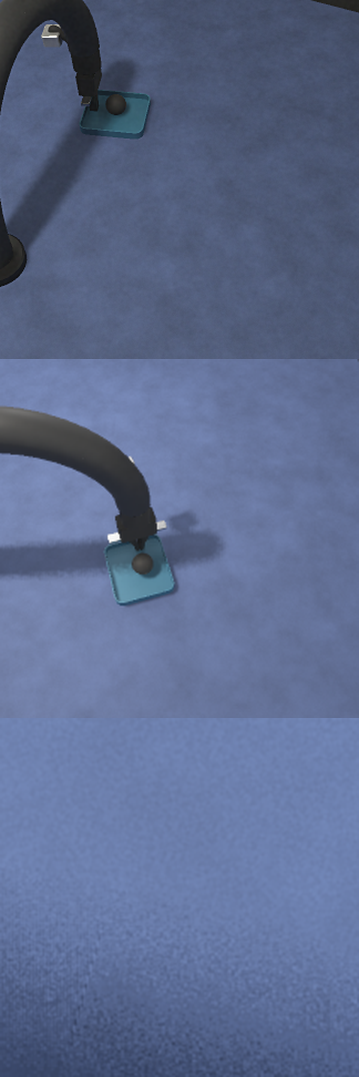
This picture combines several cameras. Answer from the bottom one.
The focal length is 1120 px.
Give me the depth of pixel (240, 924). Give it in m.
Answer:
0.156 meters.
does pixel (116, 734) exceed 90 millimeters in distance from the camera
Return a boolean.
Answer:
True
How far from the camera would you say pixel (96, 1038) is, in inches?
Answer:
6.3 inches.
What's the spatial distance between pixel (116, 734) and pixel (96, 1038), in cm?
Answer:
4.2 centimeters.
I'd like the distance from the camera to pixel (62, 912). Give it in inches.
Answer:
6.3 inches.
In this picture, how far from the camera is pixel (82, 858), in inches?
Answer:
6.3 inches.
